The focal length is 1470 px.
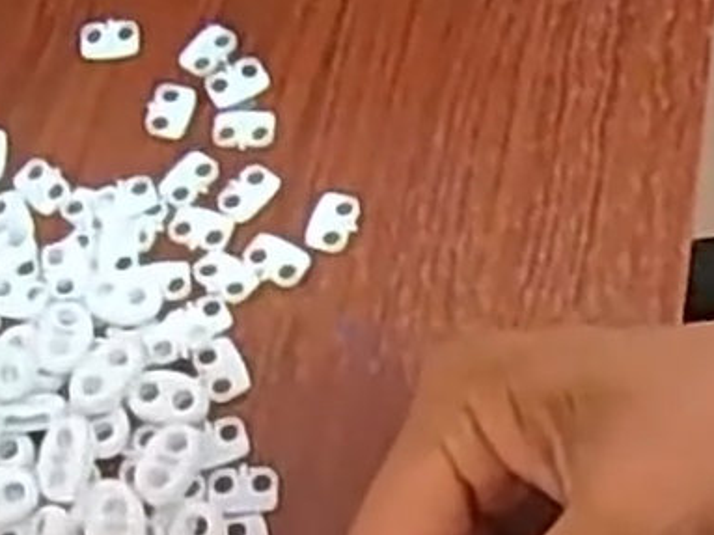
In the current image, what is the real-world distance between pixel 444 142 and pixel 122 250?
10.0 centimetres

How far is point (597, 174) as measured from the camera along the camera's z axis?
16.64 inches

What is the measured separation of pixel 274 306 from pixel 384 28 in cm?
10.1

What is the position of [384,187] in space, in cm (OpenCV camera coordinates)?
(0.8, -2.3, 42.9)

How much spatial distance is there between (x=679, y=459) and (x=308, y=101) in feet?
0.67

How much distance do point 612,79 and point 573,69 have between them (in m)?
0.01

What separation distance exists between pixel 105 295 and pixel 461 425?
149 millimetres

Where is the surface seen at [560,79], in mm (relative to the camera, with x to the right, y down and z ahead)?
(61, -57, 441)

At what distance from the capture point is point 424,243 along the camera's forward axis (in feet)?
1.37

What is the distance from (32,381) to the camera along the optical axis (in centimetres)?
39.7

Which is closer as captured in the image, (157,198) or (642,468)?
(642,468)

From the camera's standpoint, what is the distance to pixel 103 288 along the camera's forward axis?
0.41 metres

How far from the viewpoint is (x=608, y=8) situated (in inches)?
17.88

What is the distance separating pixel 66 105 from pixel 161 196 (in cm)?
5.0

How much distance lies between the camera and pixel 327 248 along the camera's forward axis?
16.52 inches

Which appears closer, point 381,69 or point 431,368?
point 431,368

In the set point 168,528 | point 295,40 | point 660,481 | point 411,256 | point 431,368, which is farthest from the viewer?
point 295,40

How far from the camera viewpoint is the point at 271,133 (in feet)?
1.45

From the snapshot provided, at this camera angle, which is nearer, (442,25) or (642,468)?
(642,468)

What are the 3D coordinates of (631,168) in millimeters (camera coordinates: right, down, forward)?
(79, -28, 422)

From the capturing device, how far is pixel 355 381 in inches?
15.62

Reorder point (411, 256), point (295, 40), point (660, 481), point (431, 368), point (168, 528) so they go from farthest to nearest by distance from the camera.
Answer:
point (295, 40) > point (411, 256) > point (168, 528) > point (431, 368) > point (660, 481)

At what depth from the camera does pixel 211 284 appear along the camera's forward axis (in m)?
0.42
